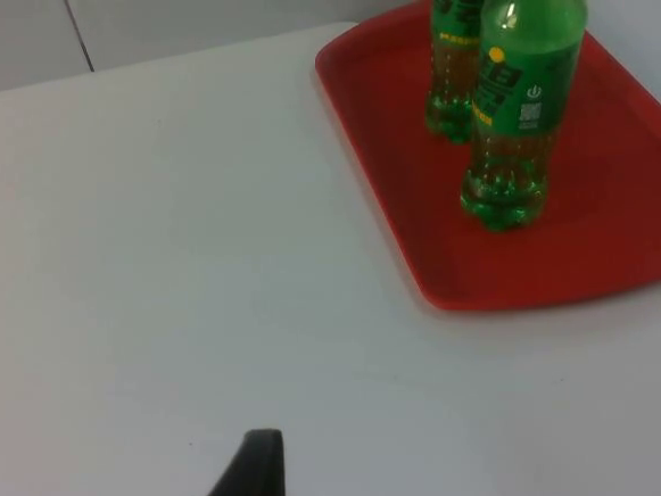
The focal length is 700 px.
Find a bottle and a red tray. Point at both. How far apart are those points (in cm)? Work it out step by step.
Bottle: pixel (530, 36), depth: about 41.0 cm
Red tray: pixel (594, 245), depth: about 51.5 cm
Difference in the image plane: about 14.1 cm
Depth difference = 51.5 - 41.0 = 10.5 cm
Total distance = sqrt(difference in the image plane^2 + depth difference^2) = sqrt(14.1^2 + 10.5^2) = 17.6 cm
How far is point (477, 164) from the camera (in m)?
0.512
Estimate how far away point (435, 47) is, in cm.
54.7
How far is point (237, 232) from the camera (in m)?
0.562
